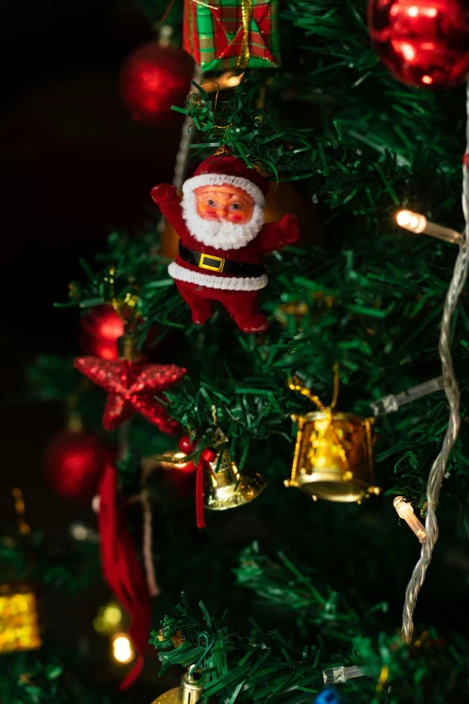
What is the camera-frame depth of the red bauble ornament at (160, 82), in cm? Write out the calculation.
Edges: (152, 42), (152, 123)
Physical size across the line of sight ~ 3.0 cm
Size in the image = 123 - 42 = 81 px
Focal length ~ 1680 px
Distance = focal length * physical size / size in the image = 1680 * 3.0 / 81 = 62.2 cm
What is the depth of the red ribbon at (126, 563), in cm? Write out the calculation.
Edges: (106, 462), (139, 674)
Physical size across the line of sight ~ 7.4 cm
Size in the image = sqrt((139 - 106)**2 + (674 - 462)**2) = 215 px
Distance = focal length * physical size / size in the image = 1680 * 7.4 / 215 = 57.8 cm
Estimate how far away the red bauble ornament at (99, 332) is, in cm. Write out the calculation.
Edges: (105, 303), (105, 359)
Physical size across the line of sight ~ 2.0 cm
Size in the image = 359 - 303 = 56 px
Distance = focal length * physical size / size in the image = 1680 * 2.0 / 56 = 60.0 cm
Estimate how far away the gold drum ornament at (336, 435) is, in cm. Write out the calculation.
Edges: (335, 364), (335, 501)
Physical size across the line of sight ~ 4.3 cm
Size in the image = 501 - 364 = 137 px
Distance = focal length * physical size / size in the image = 1680 * 4.3 / 137 = 52.7 cm
